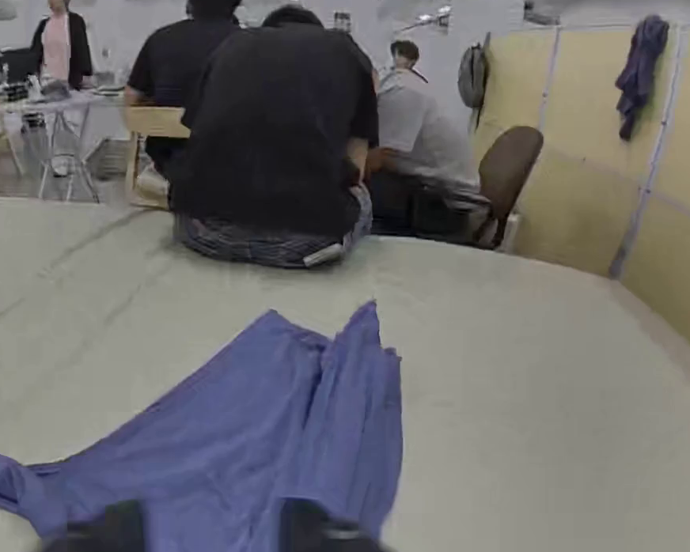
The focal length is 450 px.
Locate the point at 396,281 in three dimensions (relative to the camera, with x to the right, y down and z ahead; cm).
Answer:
(10.1, 0.9, 88.3)

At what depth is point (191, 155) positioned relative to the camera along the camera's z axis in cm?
82.6

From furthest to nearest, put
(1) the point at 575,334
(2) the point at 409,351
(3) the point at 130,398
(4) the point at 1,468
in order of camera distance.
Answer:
(1) the point at 575,334 → (2) the point at 409,351 → (3) the point at 130,398 → (4) the point at 1,468

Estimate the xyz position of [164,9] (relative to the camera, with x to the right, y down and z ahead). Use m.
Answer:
(-2.781, -4.700, 6.456)

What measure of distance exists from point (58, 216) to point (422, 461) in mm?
957

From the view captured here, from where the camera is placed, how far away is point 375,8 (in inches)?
230.27

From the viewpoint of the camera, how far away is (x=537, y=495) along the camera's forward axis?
44.6 cm

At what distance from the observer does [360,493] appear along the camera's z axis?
40.9 cm

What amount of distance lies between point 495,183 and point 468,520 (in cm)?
138.6

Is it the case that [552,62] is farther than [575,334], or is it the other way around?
[552,62]

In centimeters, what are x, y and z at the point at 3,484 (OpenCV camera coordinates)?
(-30.4, 19.4, 29.6)

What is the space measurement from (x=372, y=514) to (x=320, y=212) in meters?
0.571

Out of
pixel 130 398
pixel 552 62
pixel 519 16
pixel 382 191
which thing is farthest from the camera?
pixel 519 16

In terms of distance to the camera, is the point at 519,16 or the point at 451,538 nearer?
the point at 451,538

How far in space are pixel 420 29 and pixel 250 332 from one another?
7720 mm

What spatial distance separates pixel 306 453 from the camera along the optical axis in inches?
17.38

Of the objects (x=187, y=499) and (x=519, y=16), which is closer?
(x=187, y=499)

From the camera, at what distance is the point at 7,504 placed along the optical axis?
0.283 m

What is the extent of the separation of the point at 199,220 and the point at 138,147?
842 mm

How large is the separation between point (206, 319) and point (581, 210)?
1891 millimetres

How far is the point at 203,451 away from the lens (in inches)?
16.15

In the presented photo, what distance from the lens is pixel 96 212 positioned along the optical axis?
969 mm

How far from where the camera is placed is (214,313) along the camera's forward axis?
655 mm
